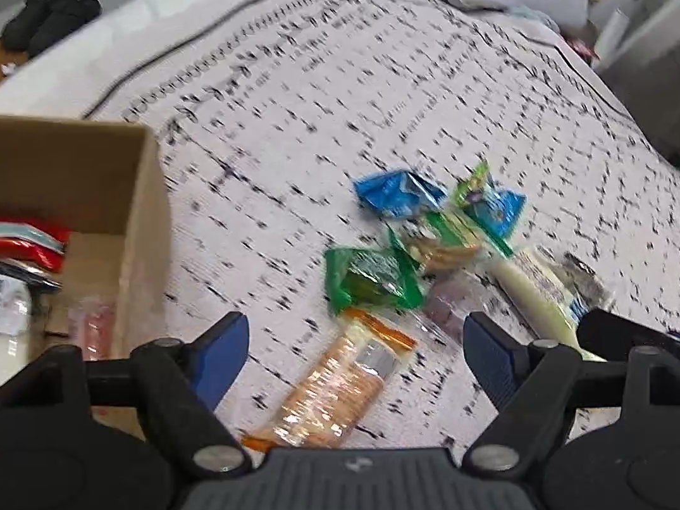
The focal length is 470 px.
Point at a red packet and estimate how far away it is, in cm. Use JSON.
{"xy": [24, 239], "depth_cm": 22.5}
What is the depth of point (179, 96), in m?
0.348
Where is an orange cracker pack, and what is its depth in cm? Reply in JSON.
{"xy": [343, 381], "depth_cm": 23.3}
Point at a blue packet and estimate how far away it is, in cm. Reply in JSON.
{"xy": [397, 195], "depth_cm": 33.0}
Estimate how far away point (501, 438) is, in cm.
6.5
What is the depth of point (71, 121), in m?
0.196
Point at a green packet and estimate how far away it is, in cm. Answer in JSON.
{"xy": [372, 280], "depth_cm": 26.8}
